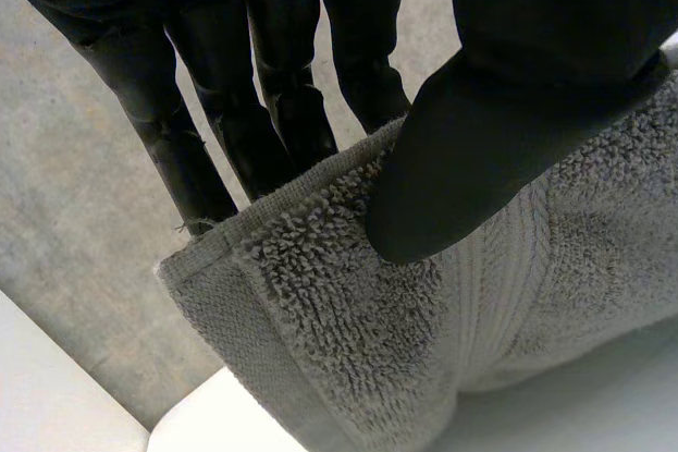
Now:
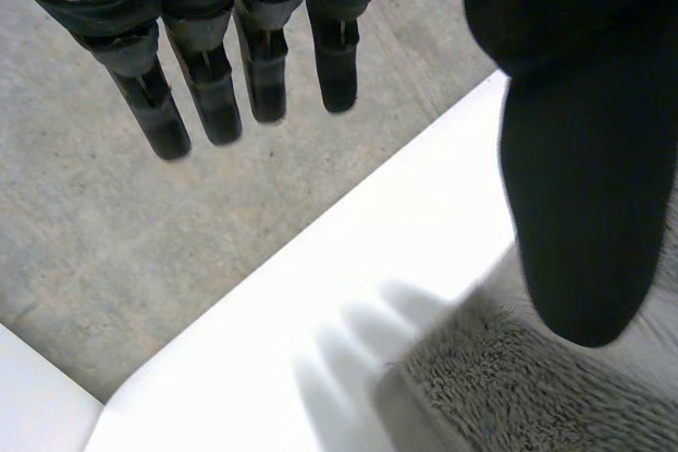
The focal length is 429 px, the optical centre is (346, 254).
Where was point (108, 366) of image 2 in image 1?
[152, 403]
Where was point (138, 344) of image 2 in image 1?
[176, 388]
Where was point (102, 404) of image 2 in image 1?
[149, 431]
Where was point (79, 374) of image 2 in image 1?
[133, 408]
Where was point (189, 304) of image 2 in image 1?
[214, 359]
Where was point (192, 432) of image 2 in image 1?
[229, 451]
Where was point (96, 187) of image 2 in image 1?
[156, 277]
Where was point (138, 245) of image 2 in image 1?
[182, 317]
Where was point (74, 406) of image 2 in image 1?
[132, 432]
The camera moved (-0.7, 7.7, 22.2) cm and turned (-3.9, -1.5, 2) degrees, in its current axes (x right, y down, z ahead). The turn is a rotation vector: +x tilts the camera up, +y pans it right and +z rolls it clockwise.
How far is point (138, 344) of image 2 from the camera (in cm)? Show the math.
In image 1: (176, 388)
Lens distortion: small
Corrected for the turn = (176, 388) rotated by (3.9, 1.5, -2) degrees = (196, 361)
Disparity in x = 196 - 138 = 58 px
Pixels from centre = 196 - 346 = -150 px
Depth = (focal length * move right - pixels from centre * move ahead) / disparity = (429 * (-0.7) - (-150) * 22.2) / 58 = (-300.3 - (-3330)) / 58 = 3029.7 / 58 = 52.2 cm
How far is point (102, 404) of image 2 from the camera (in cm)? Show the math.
In image 1: (149, 431)
Lens distortion: small
Corrected for the turn = (149, 431) rotated by (3.9, 1.5, -2) degrees = (173, 402)
Disparity in x = 173 - 102 = 71 px
Pixels from centre = 173 - 346 = -173 px
Depth = (focal length * move right - pixels from centre * move ahead) / disparity = (429 * (-0.7) - (-173) * 22.2) / 71 = (-300.3 - (-3840.6)) / 71 = 3540.3 / 71 = 49.9 cm
